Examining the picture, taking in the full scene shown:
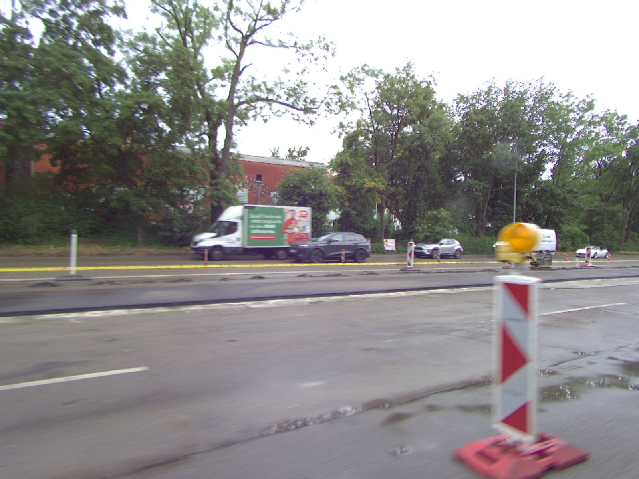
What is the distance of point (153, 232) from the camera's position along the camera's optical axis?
75.8 feet

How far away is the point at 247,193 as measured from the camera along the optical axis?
32.9m

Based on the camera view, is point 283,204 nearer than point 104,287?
No

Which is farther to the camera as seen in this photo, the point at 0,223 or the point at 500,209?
the point at 500,209

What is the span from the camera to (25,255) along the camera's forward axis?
17630 mm

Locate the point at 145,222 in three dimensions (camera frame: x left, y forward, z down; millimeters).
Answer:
(9899, 21957, -949)

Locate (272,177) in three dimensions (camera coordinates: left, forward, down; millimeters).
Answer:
(4084, 33985, -5150)

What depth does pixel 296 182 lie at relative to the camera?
26659 millimetres

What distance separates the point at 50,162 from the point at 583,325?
27.1m

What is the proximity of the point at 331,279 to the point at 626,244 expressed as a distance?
6002 centimetres

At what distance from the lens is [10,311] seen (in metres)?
6.73

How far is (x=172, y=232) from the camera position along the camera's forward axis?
890 inches

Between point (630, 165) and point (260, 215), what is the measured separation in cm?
4959

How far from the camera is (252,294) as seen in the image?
934 cm

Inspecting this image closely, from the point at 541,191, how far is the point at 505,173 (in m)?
9.67

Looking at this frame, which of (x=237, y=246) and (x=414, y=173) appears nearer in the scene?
(x=237, y=246)

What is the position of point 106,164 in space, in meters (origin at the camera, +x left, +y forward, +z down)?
(13.79, 24.96, -4.66)

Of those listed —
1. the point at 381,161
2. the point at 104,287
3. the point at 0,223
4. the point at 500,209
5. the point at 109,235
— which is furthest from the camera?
the point at 500,209

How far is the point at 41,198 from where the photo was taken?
1977 centimetres

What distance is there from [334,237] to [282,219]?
3.22 m

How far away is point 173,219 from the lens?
2208 centimetres

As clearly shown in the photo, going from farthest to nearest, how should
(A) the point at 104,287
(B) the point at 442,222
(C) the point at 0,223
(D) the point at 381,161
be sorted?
(D) the point at 381,161
(B) the point at 442,222
(C) the point at 0,223
(A) the point at 104,287

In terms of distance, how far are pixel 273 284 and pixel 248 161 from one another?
935 inches
